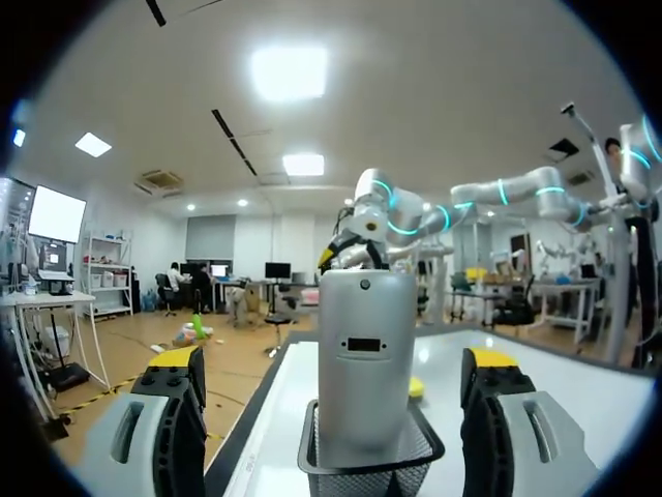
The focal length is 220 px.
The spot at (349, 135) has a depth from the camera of 8 feet.
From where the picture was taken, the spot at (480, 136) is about 7 feet away.
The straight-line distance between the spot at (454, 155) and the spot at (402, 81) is 5 feet.
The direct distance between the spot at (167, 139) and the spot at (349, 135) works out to 8 feet.
